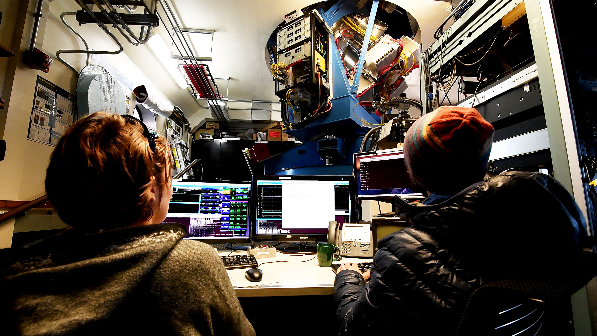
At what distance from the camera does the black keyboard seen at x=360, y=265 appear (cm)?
135.0 centimetres

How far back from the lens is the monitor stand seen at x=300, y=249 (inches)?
68.9 inches

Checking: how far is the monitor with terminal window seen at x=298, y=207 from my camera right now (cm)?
176.2 centimetres

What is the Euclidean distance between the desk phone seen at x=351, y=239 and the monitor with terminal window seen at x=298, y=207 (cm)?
35.0 centimetres

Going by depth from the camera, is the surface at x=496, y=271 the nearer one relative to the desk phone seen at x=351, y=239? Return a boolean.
True

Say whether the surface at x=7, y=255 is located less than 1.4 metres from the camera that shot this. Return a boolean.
True

